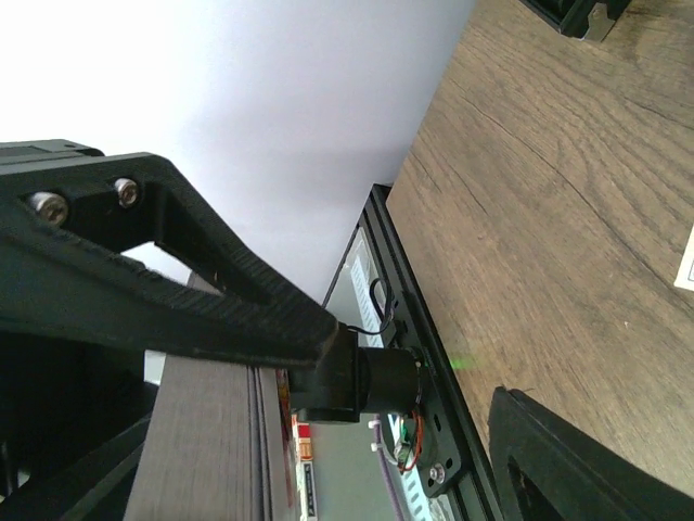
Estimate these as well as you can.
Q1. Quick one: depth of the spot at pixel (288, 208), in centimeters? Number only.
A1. 62.7

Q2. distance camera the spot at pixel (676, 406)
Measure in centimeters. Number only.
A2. 20.3

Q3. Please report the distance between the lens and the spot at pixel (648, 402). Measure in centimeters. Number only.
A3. 21.5

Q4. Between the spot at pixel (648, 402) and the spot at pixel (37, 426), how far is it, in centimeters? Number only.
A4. 26.2

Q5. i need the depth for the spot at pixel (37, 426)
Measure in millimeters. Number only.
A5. 117

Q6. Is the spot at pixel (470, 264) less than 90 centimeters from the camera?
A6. Yes.

